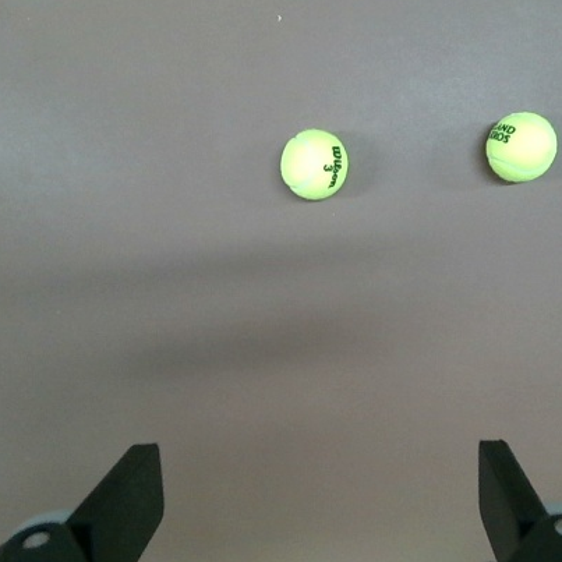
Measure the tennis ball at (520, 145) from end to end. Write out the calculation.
Actual size: about 6.5 cm
Opposite edges: (520, 113), (520, 181)
Size in pixels = 181 - 113 = 68 px
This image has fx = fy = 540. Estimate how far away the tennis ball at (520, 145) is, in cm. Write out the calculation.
Depth = focal length * actual size / size in pixels = 540 * 6.5 / 68 = 51.6 cm
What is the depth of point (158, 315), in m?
0.606
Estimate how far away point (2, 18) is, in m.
0.558
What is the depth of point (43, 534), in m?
0.105
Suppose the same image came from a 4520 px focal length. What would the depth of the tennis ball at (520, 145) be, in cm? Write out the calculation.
Depth = focal length * actual size / size in pixels = 4520 * 6.5 / 68 = 432.1 cm
